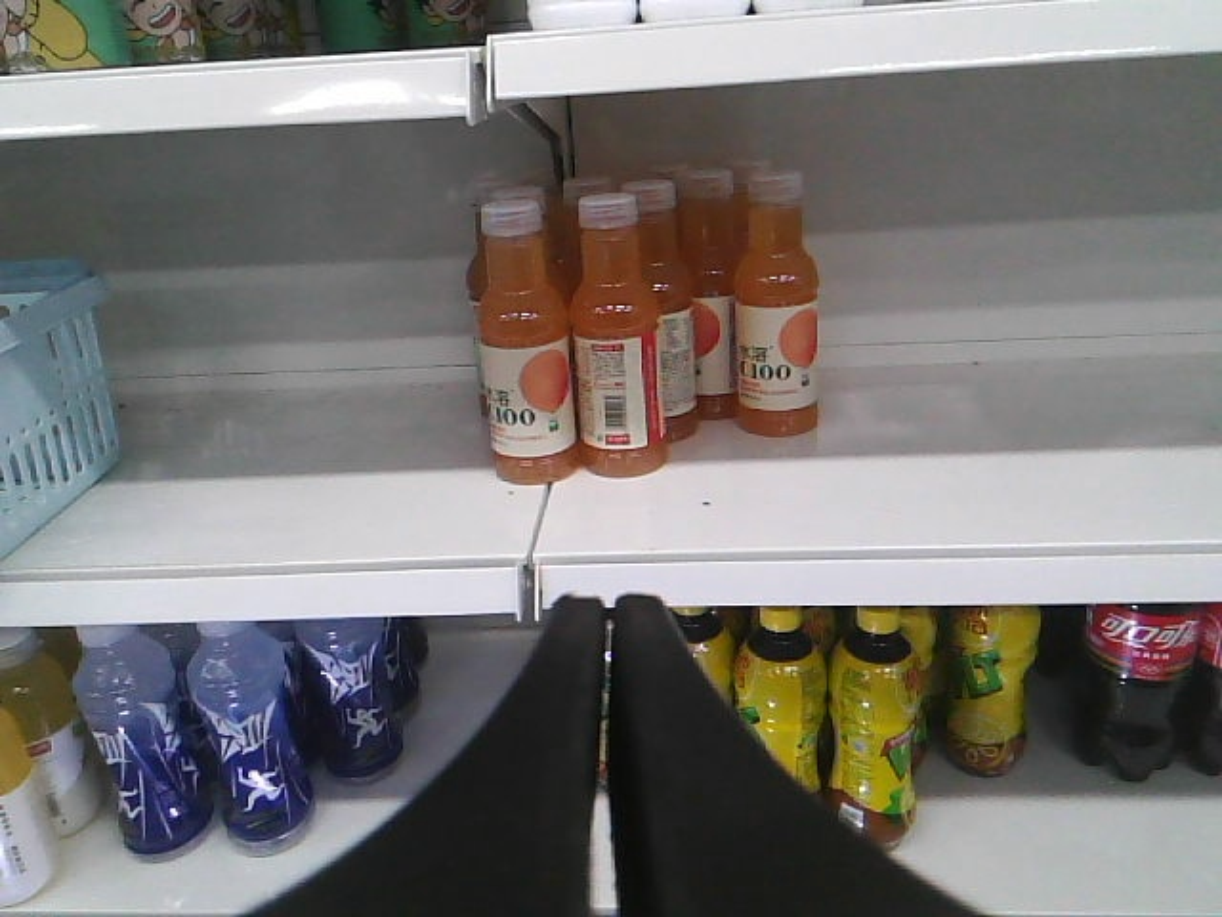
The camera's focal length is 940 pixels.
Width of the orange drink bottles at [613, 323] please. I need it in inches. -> 2.3
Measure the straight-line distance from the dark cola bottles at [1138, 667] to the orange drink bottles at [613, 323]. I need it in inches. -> 19.0
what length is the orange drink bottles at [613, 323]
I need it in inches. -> 7.8
